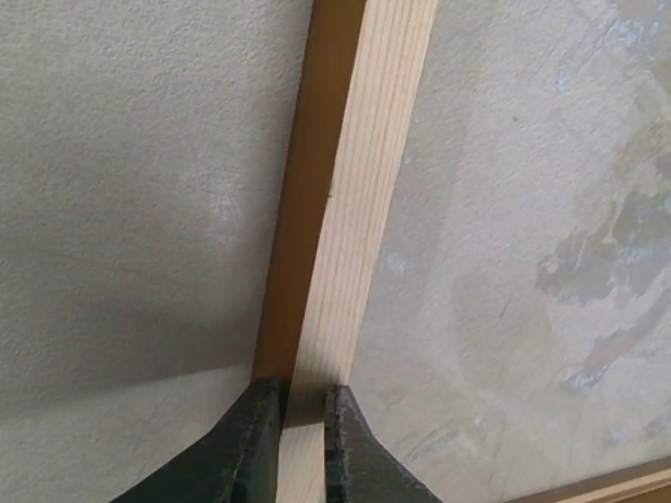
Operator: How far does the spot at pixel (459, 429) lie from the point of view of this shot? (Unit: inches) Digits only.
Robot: 8.2
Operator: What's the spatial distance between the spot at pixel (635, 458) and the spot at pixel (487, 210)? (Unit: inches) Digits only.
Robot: 6.7
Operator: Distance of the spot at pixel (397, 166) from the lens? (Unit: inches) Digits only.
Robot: 5.4
